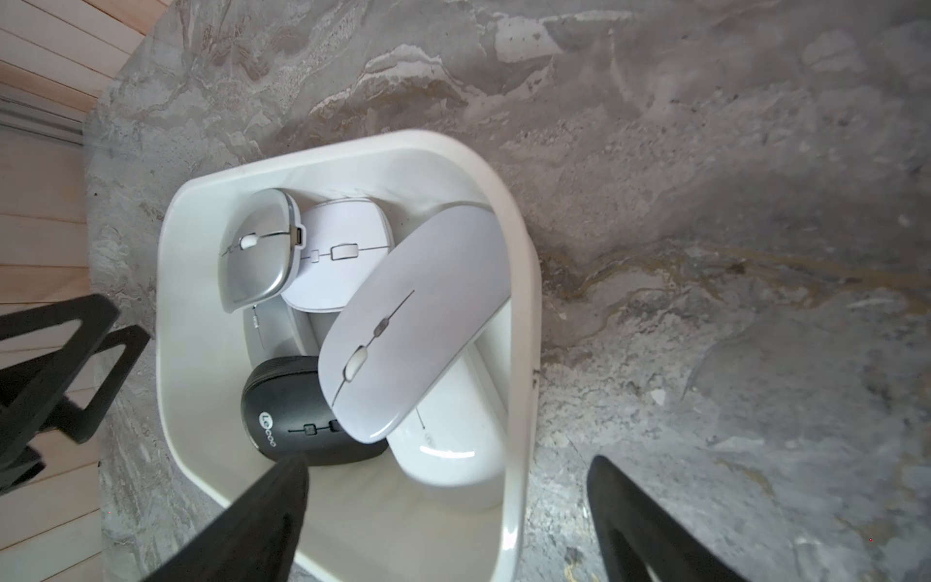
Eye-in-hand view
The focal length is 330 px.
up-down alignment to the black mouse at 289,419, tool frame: 2 inches down.
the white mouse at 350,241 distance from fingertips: 5 inches.
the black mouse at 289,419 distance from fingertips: 5 inches.
